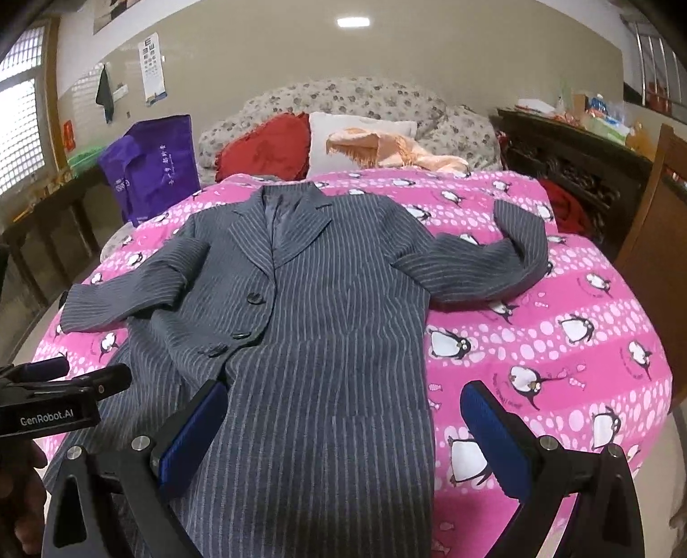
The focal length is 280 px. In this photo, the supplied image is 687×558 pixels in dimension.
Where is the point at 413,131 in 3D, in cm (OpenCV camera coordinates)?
(26.7, -56.5, 93.7)

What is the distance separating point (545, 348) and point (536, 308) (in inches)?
2.78

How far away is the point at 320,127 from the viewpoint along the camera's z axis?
37.01 inches

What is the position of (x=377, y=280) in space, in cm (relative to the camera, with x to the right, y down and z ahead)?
(4.4, 0.2, 36.6)

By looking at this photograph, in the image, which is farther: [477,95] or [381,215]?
[477,95]

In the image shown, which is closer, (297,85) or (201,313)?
(201,313)

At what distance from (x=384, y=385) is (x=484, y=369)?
125 millimetres

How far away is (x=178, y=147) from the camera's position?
0.725 meters

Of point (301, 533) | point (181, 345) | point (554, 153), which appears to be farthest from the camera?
point (554, 153)

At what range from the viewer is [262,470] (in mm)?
161

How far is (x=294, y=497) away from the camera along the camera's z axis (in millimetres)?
153

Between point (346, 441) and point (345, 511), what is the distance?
0.190 feet

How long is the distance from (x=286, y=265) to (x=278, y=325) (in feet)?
0.393

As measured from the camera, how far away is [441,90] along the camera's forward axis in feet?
3.632

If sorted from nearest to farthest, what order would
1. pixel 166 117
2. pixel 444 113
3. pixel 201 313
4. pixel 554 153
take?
1. pixel 201 313
2. pixel 166 117
3. pixel 554 153
4. pixel 444 113

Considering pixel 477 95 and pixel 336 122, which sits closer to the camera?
pixel 336 122

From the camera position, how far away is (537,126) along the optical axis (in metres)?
0.819

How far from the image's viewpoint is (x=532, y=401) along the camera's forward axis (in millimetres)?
227

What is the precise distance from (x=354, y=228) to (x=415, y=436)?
32.9 centimetres

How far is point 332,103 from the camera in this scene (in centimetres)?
98.2

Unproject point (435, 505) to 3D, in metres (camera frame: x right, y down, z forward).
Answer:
(0.076, 0.179, 0.159)

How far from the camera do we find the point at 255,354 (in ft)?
0.756
